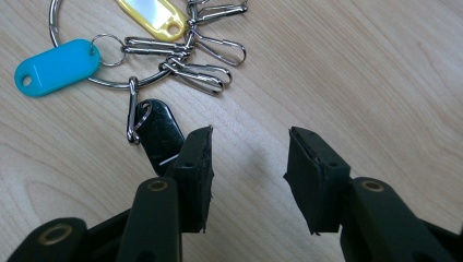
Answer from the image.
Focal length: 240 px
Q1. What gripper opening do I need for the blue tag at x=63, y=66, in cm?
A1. 2.1 centimetres

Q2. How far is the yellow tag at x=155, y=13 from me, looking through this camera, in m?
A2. 0.141 metres

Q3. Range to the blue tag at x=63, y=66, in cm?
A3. 12.6 centimetres

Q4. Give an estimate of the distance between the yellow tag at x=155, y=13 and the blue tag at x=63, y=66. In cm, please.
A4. 5.9 centimetres

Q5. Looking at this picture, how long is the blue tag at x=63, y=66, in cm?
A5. 4.6 centimetres

